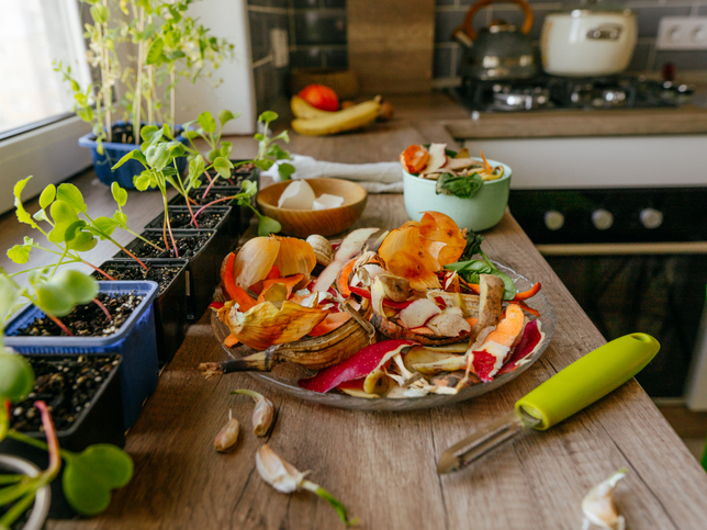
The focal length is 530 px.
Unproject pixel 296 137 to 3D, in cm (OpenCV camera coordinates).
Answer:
(-15, -34, 143)

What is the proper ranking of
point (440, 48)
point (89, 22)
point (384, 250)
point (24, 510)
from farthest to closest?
1. point (440, 48)
2. point (89, 22)
3. point (384, 250)
4. point (24, 510)

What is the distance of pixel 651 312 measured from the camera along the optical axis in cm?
153

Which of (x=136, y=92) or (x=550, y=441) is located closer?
(x=550, y=441)

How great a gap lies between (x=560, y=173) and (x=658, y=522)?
50.2 inches

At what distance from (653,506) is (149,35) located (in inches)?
35.1

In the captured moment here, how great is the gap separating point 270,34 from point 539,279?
1339 mm

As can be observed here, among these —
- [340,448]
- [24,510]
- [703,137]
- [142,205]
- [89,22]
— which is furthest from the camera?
[703,137]

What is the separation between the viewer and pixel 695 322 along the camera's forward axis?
1.55 metres

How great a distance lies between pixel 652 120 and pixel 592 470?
4.31 feet

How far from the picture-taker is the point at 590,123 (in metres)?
1.43

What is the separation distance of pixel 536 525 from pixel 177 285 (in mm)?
377

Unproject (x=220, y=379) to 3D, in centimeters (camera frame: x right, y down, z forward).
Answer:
(-13, 11, 50)

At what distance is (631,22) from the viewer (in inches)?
67.0

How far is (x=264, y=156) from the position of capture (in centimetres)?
80

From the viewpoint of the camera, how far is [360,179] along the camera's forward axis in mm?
1021

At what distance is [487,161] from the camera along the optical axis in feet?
2.85

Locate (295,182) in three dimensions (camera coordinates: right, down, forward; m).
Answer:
(-0.09, -0.13, 0.83)

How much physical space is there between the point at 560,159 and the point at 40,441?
144 cm

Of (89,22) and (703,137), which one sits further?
(703,137)

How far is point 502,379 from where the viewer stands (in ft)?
1.47

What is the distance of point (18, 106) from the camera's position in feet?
3.34

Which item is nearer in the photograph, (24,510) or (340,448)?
(24,510)
